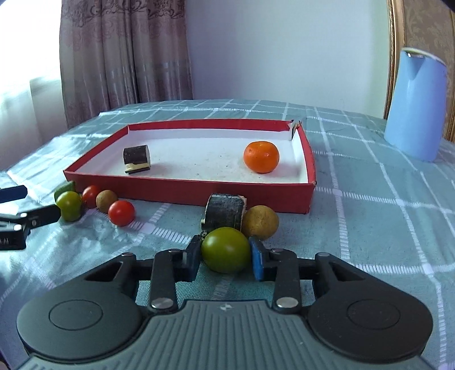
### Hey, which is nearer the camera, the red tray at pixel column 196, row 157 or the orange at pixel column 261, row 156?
Looks like the orange.

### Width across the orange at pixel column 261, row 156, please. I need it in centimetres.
It's about 4.5 cm across.

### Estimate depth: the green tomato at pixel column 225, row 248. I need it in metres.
It's about 0.121 m away.

